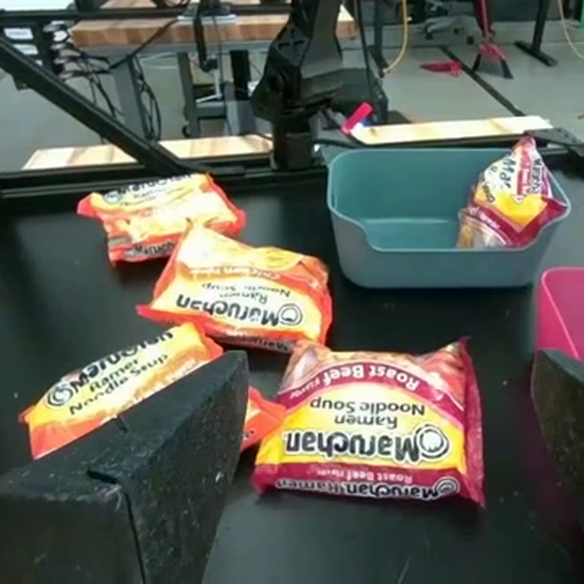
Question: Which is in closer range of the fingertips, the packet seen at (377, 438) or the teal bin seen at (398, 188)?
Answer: the packet

